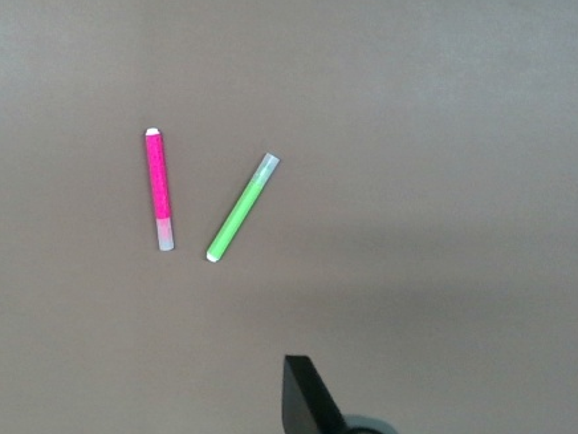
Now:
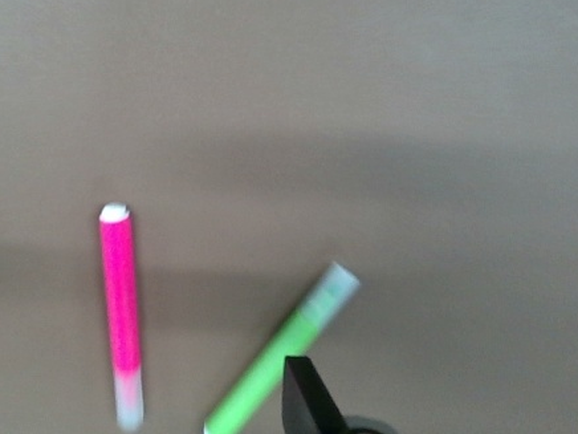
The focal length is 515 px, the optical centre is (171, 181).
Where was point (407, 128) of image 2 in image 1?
[294, 78]
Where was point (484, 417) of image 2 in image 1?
[361, 236]
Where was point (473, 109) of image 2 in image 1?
[325, 66]
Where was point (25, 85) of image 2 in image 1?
[105, 72]
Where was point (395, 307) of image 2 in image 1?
[302, 174]
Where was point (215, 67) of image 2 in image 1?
[196, 56]
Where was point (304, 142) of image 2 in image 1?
[243, 90]
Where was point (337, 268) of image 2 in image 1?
[267, 153]
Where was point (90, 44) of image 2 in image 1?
[135, 50]
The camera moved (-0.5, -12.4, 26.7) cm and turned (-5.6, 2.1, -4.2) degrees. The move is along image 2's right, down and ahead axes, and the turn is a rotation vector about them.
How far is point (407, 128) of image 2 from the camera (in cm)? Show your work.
Same point in image 1: (294, 78)
Lens distortion: small
Without the rotation = (294, 78) rotated by (5.6, -2.1, 4.2) degrees = (286, 34)
Shift in x = 286 − 407 = -121 px
Pixels from centre = 286 − 171 = 115 px
Depth = (focal length × move right − pixels from centre × move ahead) ÷ shift = (515 × (-0.5) − 115 × 26.7) ÷ (-121) = (-257.5 − 3070.5) ÷ (-121) = -3328 ÷ (-121) = 27.5 cm
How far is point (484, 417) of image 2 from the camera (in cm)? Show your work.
Same point in image 1: (361, 236)
Lens distortion: small
Without the rotation = (361, 236) rotated by (5.6, -2.1, 4.2) degrees = (336, 198)
Shift in y = 198 − 417 = -219 px
Pixels from centre = 198 − 181 = 17 px
Depth = (focal length × move down − pixels from centre × move ahead) ÷ shift = (515 × (-12.4) − 17 × 26.7) ÷ (-219) = (-6386 − 453.9) ÷ (-219) = -6839.9 ÷ (-219) = 31.2 cm
